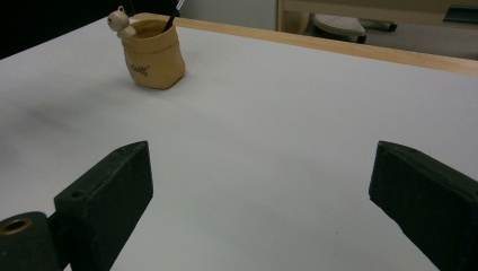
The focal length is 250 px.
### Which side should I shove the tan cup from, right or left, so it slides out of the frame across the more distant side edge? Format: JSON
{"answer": "left"}

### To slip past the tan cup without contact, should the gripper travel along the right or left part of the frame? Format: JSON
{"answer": "right"}

